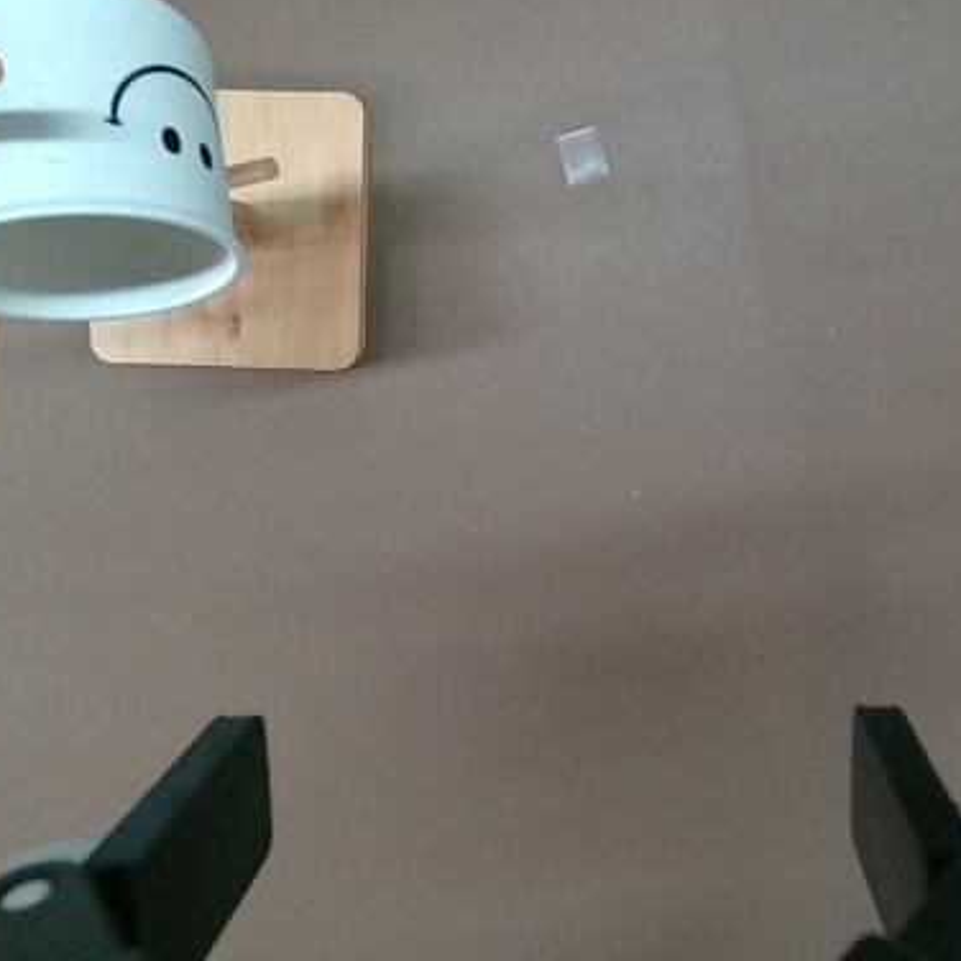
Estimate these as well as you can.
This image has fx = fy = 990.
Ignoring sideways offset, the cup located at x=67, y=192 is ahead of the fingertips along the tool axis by 5 inches.
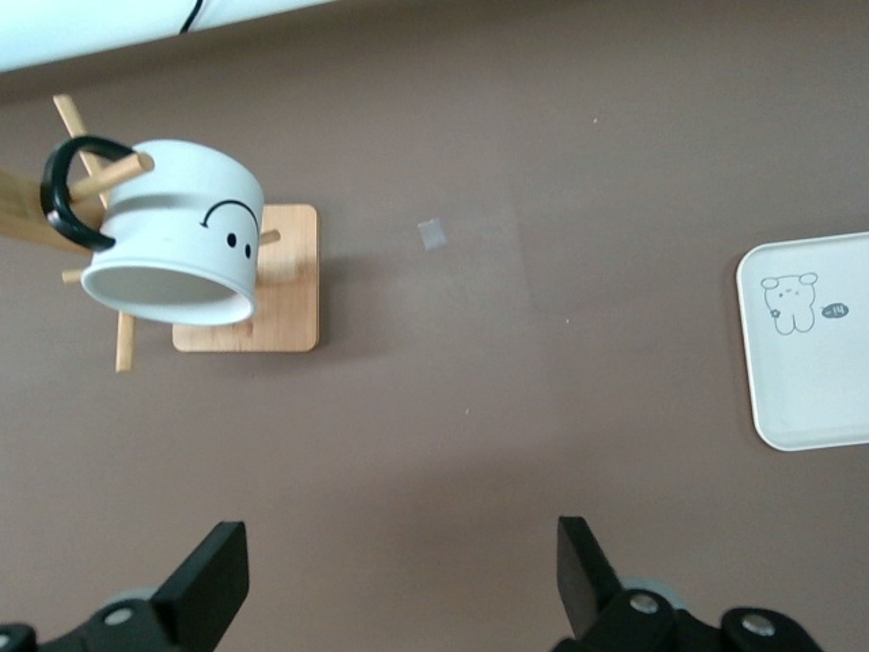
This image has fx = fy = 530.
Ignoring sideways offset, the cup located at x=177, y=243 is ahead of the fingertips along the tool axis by 5 inches.
